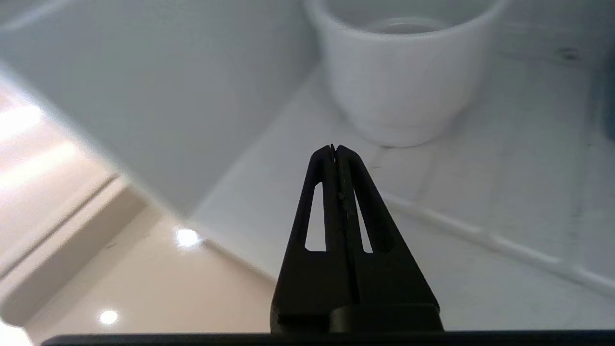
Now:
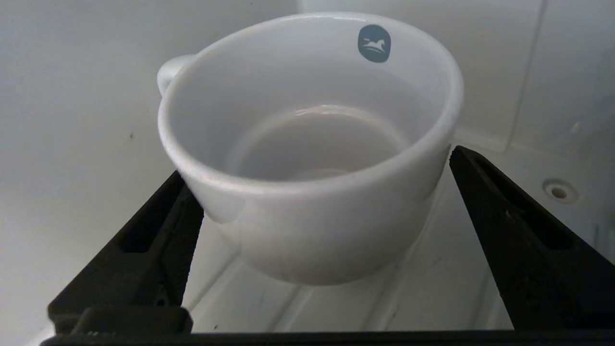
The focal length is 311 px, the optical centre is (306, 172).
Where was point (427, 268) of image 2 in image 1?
[481, 113]
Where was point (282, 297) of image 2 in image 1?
[382, 143]
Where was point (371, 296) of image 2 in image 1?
[445, 133]
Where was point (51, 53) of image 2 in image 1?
out of view
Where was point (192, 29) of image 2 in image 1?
out of view
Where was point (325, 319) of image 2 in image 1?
[416, 150]
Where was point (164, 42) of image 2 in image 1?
out of view
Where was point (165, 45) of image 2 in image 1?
out of view
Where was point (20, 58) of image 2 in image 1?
out of view
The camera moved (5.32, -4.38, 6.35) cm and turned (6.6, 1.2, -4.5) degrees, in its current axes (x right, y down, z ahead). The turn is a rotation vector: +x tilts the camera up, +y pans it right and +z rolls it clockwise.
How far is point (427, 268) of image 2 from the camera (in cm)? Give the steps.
Same point in image 1: (481, 113)
Lens distortion: small
With the camera's turn undone = (481, 113) rotated by (-6.6, -1.2, 4.5) degrees = (473, 163)
Parallax in y = 163 - 268 = -105 px
Pixels from centre = 163 - 172 = -9 px
Depth = (focal length * move down - pixels from centre * move ahead) / parallax = (311 * (-4.38) - (-9) * 6.35) / (-105) = (-1362.18 - (-57.15)) / (-105) = -1305.03 / (-105) = 12.4 cm
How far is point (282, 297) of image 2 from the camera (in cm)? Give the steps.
Same point in image 1: (382, 143)
Lens distortion: small
With the camera's turn undone = (382, 143) rotated by (-6.6, -1.2, 4.5) degrees = (376, 185)
Parallax in y = 185 - 297 = -112 px
Pixels from centre = 185 - 172 = 13 px
Depth = (focal length * move down - pixels from centre * move ahead) / parallax = (311 * (-4.38) - 13 * 6.35) / (-112) = (-1362.18 - 82.55) / (-112) = -1444.73 / (-112) = 12.9 cm
